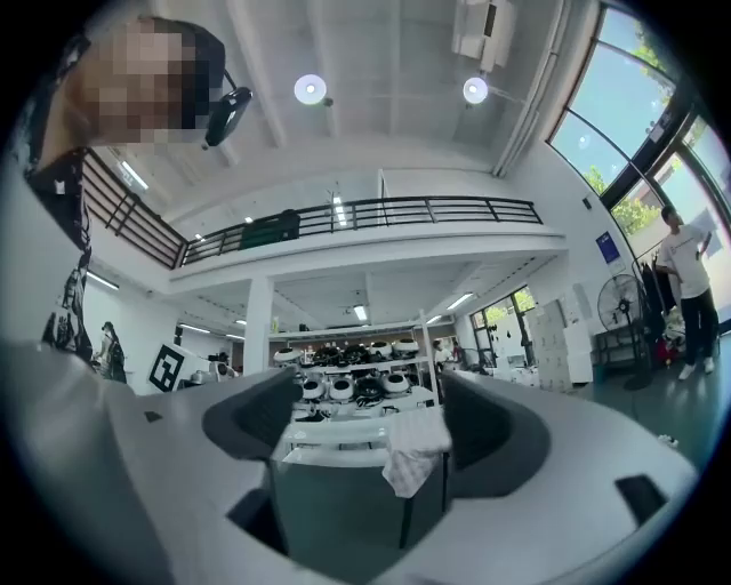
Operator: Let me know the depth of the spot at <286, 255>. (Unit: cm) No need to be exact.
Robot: 244
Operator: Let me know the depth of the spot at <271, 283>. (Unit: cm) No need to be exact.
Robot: 252
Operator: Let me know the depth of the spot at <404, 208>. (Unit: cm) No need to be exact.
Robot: 300
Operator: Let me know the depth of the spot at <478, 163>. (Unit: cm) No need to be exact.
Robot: 352
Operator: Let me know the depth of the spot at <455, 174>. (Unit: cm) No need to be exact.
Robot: 361
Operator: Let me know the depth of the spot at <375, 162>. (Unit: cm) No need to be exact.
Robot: 363
